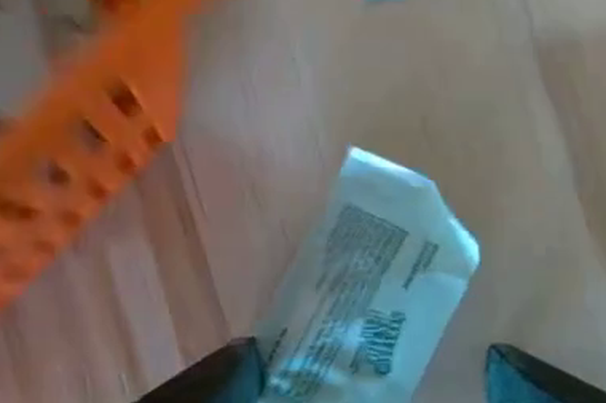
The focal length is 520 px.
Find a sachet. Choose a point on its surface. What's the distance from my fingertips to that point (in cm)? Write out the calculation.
Where the fingertips would meet: pixel (380, 370), depth ~ 11.0 cm
Sachet: pixel (361, 308), depth ~ 9.8 cm
Ahead = object depth - fingertip depth = 9.8 - 11.0 = -1.2 cm
Right of the fingertips ~ -0.5 cm
Down from the fingertips ~ -1.4 cm
Distance = sqrt(ahead**2 + right**2 + down**2) = sqrt((-1.2)**2 + (-0.5)**2 + (-1.4)**2) = 1.9 cm
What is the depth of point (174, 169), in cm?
9.9
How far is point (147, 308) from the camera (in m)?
0.098
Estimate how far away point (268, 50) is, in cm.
10.1
